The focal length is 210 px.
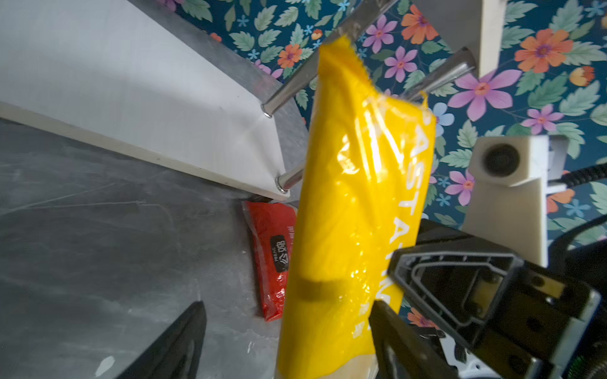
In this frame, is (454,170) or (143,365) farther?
(454,170)

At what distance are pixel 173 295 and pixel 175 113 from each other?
0.622 feet

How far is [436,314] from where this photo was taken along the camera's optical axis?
5.44 inches

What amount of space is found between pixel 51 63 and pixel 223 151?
0.159m

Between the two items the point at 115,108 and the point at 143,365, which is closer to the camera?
the point at 143,365

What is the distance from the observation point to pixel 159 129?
0.212 metres

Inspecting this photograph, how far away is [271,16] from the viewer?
0.568 meters

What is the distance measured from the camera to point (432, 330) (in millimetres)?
292

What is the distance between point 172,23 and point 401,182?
0.527 metres

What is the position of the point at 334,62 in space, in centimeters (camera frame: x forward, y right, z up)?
(8.4, 1.2, 4.6)

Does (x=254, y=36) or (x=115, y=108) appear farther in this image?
(x=254, y=36)

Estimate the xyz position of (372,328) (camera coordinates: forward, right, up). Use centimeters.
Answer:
(9.6, 3.0, -5.8)

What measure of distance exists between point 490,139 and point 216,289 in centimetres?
30.0

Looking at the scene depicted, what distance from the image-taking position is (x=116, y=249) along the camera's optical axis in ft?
0.638

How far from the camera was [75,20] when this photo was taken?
0.189 metres

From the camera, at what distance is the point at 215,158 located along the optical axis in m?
0.261

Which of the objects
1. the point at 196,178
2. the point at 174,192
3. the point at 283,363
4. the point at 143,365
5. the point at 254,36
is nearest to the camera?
the point at 143,365

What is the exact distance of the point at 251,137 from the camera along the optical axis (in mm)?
342

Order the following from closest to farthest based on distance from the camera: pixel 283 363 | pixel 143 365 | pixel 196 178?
pixel 143 365
pixel 283 363
pixel 196 178

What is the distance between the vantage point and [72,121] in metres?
0.154

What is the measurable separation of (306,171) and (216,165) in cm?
19.2

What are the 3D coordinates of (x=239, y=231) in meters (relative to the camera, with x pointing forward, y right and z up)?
(0.325, -0.101, -0.062)

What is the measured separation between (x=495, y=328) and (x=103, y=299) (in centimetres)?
29.9
